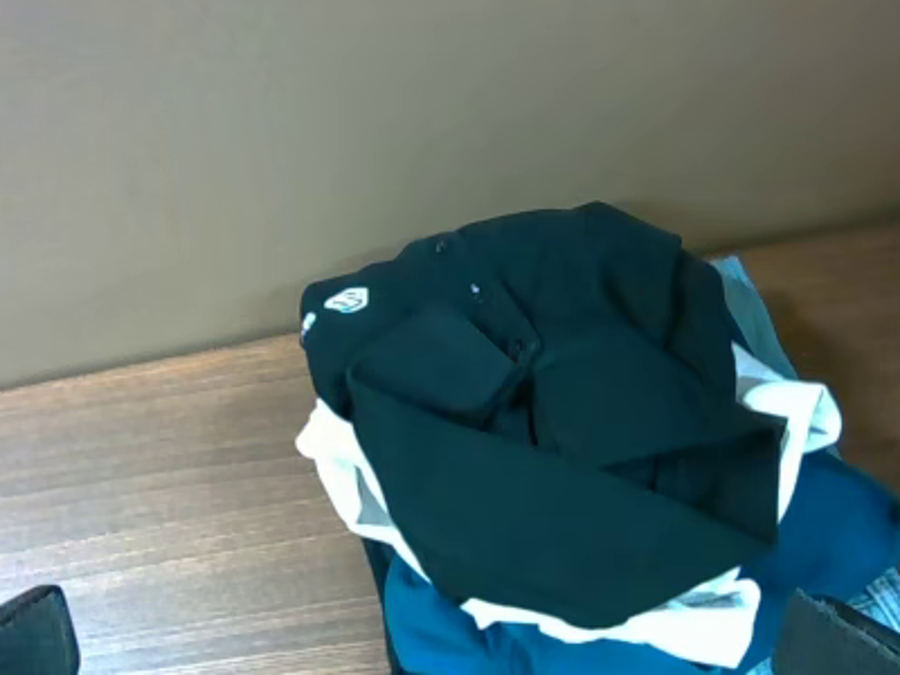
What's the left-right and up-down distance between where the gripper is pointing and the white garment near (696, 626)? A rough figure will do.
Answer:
Right by 10 cm and down by 15 cm.
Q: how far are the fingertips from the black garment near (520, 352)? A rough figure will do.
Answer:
25 cm.
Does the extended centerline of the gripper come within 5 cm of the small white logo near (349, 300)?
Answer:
No.
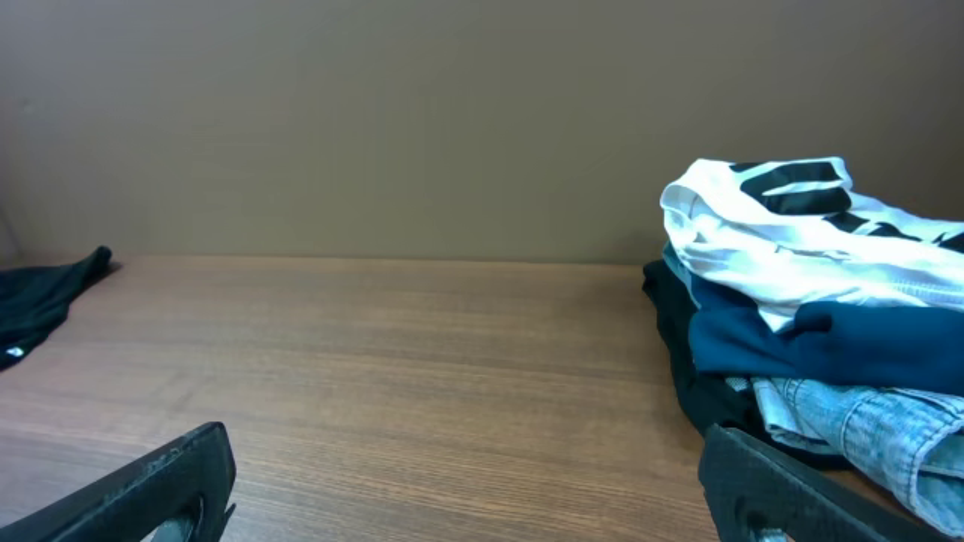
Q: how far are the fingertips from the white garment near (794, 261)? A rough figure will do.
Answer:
32 cm.
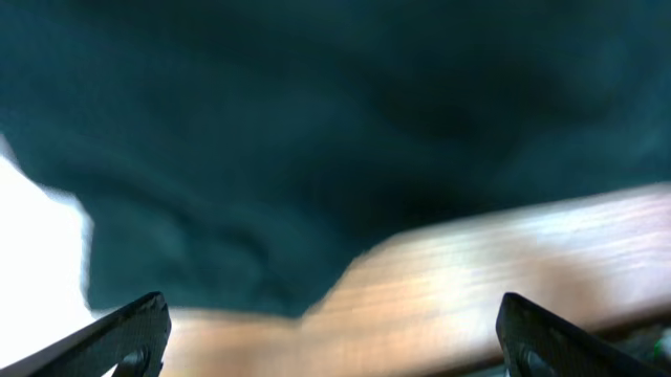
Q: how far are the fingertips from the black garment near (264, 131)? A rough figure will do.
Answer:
12 cm.
